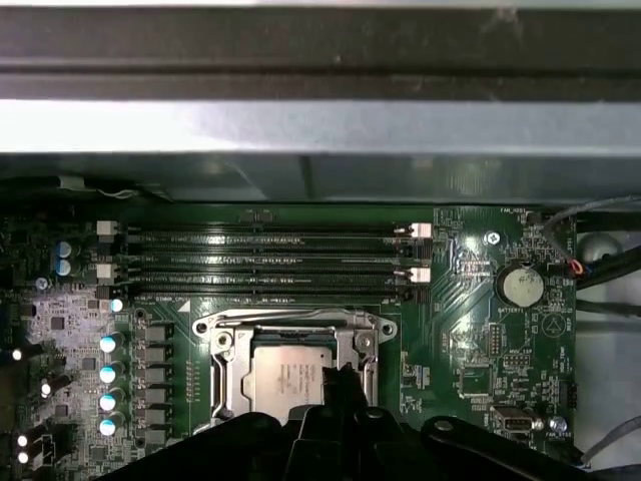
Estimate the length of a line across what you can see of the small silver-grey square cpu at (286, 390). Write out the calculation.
Physical size ≈ 3.4 cm
Edges: (285, 416), (290, 346)
Size in pixels = √((290 − 285)² + (416 − 346)²) = 70 px
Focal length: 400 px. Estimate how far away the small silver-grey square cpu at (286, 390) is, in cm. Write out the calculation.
Depth = focal length × physical size / size in pixels = 400 × 3.4 / 70 = 19.4 cm
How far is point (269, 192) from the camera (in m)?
0.18
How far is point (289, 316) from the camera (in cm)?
19.9
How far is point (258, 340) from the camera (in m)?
0.20
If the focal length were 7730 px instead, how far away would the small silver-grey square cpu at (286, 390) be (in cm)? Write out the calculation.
Depth = focal length × physical size / size in pixels = 7730 × 3.4 / 70 = 375.5 cm
